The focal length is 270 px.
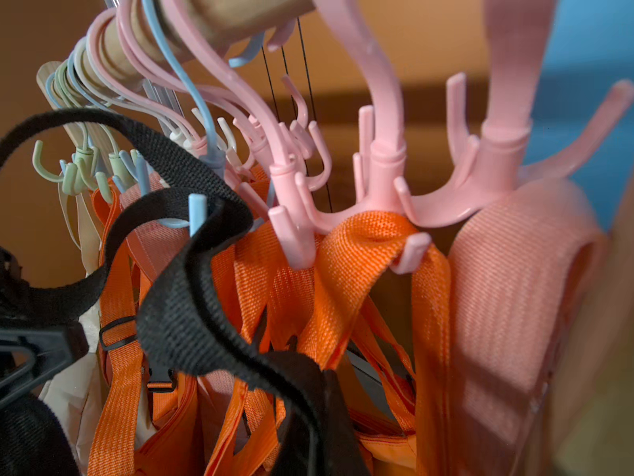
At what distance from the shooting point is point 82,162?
0.293 m

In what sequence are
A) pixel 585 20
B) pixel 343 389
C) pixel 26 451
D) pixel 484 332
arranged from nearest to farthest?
pixel 484 332 → pixel 26 451 → pixel 585 20 → pixel 343 389

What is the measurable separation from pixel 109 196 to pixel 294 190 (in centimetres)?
29.2

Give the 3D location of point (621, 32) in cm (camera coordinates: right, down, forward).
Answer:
(19.5, -12.2, 16.6)

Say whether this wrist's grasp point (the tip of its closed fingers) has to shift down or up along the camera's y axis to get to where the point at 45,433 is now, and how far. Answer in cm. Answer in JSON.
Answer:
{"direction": "down", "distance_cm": 3.2}

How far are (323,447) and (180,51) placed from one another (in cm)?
12.9

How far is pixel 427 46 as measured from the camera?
0.236m

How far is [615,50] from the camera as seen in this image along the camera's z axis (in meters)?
0.171

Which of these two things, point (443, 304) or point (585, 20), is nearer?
point (443, 304)

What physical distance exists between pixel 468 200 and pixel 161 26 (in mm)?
125

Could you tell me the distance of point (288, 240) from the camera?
10.3cm

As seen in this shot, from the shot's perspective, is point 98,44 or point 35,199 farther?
point 35,199

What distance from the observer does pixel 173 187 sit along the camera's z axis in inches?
4.29

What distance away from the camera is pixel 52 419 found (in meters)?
0.123

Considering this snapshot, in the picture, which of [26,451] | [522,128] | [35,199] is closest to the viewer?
[522,128]

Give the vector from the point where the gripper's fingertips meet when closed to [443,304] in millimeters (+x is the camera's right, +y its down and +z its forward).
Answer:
(45, -26, 3)

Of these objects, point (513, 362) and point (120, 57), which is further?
point (120, 57)

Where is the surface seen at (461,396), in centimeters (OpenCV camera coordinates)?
(6.1, 6.3, 11.4)

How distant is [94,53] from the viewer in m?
0.150

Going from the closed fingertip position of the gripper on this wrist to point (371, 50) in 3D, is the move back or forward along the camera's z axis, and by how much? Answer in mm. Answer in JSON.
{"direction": "back", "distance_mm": 31}

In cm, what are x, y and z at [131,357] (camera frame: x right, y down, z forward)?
(-16.3, 9.8, 23.9)

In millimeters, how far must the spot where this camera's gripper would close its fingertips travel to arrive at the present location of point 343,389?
364

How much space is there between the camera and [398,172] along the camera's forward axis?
0.301 feet

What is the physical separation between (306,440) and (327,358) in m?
0.043

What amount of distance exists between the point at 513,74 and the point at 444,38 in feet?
0.706

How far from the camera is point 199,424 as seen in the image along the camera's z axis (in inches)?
12.81
